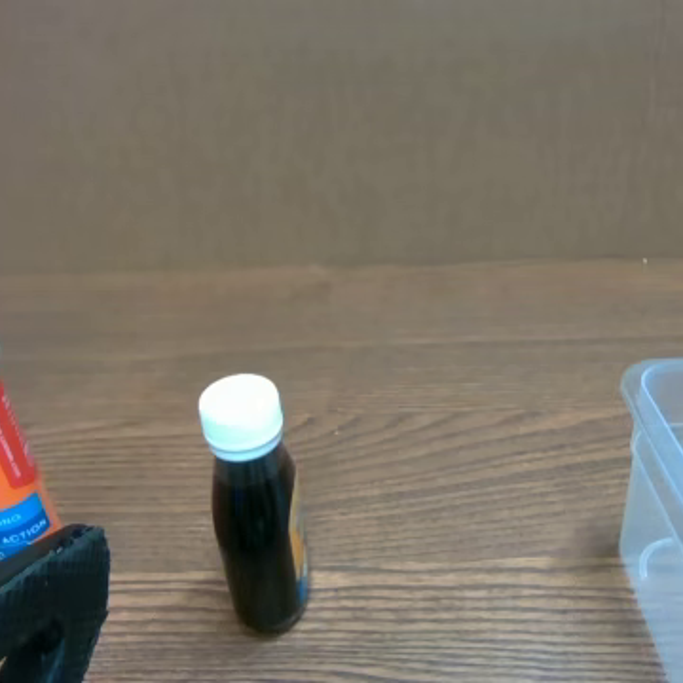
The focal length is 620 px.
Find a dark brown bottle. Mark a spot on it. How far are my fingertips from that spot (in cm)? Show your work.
Where the fingertips would meet: pixel (395, 562), depth ~ 9.5 cm
Dark brown bottle: pixel (257, 501), depth ~ 22.9 cm
Ahead = object depth - fingertip depth = 22.9 - 9.5 = 13.4 cm
Right of the fingertips ~ -5.3 cm
Down from the fingertips ~ 2.5 cm
Straight-line distance = sqrt(ahead**2 + right**2 + down**2) = sqrt(13.4**2 + (-5.3)**2 + 2.5**2) = 14.6 cm
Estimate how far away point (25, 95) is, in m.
0.539
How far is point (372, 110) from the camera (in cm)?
54.5
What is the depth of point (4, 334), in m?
0.511
